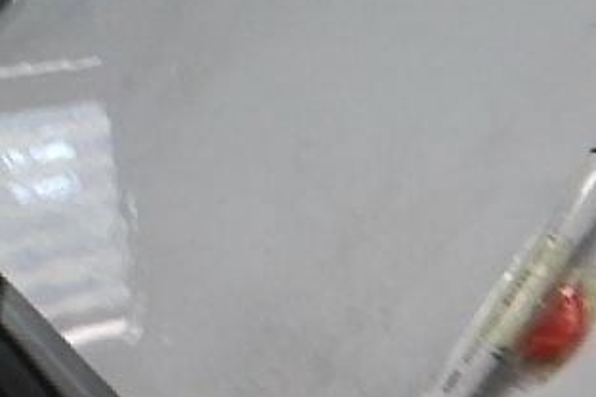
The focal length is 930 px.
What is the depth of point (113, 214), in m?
0.541
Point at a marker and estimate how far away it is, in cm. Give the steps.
Position in the image: (488, 344)
Edges: (487, 297), (528, 325)
Span in the image = √((528 - 487)² + (325 - 297)²) = 50 px
Real span ≈ 1.6 cm
Depth = focal length × real span / span in the image = 930 × 1.6 / 50 = 29.8 cm
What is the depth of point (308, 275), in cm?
40.9
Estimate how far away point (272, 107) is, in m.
0.504
